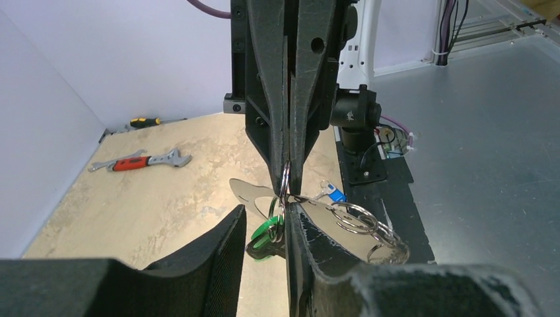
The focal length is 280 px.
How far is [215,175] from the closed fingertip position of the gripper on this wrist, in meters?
0.520

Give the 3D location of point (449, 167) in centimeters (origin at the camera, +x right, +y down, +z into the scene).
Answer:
(29.5, 1.1, 50.3)

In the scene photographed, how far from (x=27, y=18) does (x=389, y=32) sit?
90.0 cm

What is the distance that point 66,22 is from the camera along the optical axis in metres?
0.700

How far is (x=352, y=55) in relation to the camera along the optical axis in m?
0.457

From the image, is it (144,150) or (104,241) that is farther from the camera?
(144,150)

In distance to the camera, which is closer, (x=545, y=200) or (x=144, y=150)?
(x=545, y=200)

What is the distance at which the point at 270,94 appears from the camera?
147 millimetres

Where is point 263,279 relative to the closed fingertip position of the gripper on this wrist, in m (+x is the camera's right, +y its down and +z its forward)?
(-0.025, 0.164, 0.302)

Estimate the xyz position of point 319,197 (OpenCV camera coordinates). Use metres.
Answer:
(0.065, 0.067, 0.531)

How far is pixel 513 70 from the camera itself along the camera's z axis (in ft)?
2.103

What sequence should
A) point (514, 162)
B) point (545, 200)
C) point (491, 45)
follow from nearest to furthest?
point (545, 200)
point (514, 162)
point (491, 45)

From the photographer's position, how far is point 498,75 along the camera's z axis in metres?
0.643

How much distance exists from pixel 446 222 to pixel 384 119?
27.2 cm

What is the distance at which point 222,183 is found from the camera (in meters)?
0.622

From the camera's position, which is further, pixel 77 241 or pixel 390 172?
pixel 77 241

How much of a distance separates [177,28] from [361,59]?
0.493 meters

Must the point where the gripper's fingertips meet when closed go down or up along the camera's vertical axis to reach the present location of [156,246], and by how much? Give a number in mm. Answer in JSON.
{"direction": "down", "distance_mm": 142}

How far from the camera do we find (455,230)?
0.424 metres

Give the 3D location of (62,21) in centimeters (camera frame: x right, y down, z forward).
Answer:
(-55.3, -34.7, 69.9)

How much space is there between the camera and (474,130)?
1.798ft

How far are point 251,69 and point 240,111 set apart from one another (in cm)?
3.7

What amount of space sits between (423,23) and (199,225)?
0.698 metres

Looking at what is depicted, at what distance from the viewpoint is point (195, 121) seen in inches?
32.54

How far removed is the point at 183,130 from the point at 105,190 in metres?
0.249

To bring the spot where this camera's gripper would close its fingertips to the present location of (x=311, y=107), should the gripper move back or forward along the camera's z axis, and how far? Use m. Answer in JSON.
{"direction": "forward", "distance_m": 0.025}

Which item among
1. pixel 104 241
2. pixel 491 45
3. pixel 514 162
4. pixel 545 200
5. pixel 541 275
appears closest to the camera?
pixel 541 275
